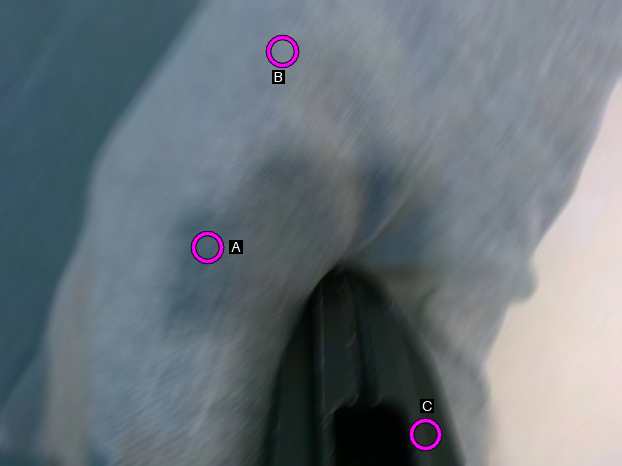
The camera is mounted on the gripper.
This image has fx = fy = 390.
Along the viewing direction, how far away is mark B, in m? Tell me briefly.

The z-distance from the camera to mark B is 0.083 m.

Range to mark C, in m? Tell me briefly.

Mark C has a depth from the camera of 0.060 m.

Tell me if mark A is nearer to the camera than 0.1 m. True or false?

true

